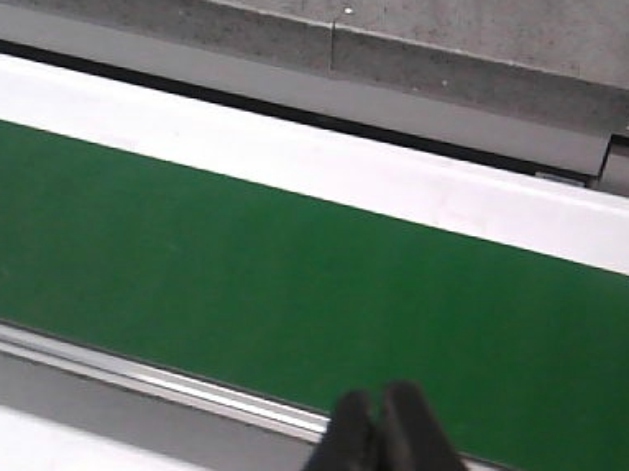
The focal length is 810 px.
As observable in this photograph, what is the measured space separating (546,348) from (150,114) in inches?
15.74

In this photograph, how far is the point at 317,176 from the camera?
619 millimetres

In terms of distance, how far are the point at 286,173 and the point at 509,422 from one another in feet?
1.008

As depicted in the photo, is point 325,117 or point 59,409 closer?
point 59,409

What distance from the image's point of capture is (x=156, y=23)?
65.3 centimetres

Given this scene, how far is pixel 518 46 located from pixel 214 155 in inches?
9.66

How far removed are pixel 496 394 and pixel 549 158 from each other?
0.959 feet

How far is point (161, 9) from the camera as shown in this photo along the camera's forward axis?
643 mm

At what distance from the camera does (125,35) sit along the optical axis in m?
0.686

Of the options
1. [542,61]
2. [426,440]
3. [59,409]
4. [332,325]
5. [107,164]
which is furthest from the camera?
[542,61]

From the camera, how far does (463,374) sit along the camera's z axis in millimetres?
389

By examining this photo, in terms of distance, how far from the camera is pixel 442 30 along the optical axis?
607 millimetres

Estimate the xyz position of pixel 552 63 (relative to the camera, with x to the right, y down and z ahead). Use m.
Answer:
(0.173, -0.125, 0.577)

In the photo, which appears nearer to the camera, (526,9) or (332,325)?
(332,325)

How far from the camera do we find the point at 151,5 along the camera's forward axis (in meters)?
0.644

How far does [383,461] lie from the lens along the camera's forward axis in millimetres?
91

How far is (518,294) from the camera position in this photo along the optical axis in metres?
0.430

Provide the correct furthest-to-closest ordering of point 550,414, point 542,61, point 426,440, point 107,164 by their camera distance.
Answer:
point 542,61
point 107,164
point 550,414
point 426,440

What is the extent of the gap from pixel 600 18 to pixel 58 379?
48.2cm

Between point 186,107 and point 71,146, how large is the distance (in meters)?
0.180

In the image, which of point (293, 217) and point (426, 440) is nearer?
point (426, 440)

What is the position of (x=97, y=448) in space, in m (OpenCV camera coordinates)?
(-0.113, 0.111, 0.435)

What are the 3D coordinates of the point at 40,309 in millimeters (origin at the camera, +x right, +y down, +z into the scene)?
(-135, 36, 412)
